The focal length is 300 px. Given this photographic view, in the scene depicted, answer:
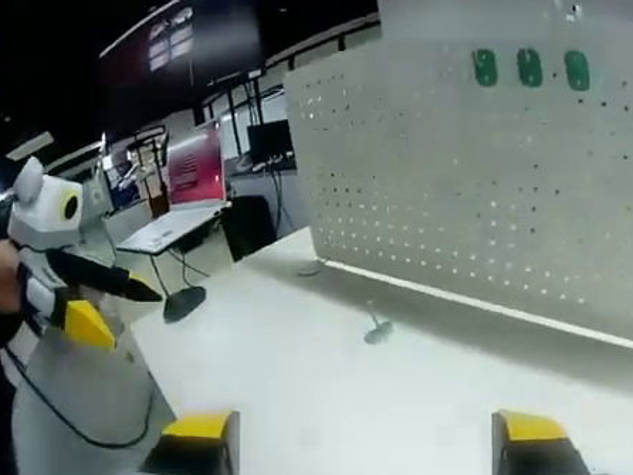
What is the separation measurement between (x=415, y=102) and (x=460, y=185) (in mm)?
117

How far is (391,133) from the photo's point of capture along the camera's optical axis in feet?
1.234

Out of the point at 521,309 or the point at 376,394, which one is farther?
the point at 521,309

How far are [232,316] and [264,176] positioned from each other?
7.942 feet

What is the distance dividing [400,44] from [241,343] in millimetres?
457

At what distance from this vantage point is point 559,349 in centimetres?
24.9

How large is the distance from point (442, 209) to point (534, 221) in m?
0.121

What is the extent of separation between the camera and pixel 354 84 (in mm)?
386

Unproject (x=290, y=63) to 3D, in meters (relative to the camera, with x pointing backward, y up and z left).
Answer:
(-4.474, 2.961, 0.540)

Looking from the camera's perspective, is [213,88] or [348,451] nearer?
[348,451]

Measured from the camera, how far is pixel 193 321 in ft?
1.623

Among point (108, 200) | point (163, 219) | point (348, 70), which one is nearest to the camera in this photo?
point (348, 70)

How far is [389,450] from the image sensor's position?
0.211m

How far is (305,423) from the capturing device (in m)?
0.261

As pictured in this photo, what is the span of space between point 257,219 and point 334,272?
2.307 m

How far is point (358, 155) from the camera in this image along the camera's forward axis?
0.431 meters

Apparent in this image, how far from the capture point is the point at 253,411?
287mm

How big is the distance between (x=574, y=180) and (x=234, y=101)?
6485 mm

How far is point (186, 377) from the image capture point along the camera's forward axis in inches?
14.09

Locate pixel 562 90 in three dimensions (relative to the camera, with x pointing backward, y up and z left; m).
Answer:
(-0.198, 0.161, -0.233)

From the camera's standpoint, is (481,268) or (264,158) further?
(264,158)

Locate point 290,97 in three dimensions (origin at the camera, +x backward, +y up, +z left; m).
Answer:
(-0.488, 0.247, 0.053)

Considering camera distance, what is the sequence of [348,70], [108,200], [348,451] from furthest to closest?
[108,200] → [348,70] → [348,451]
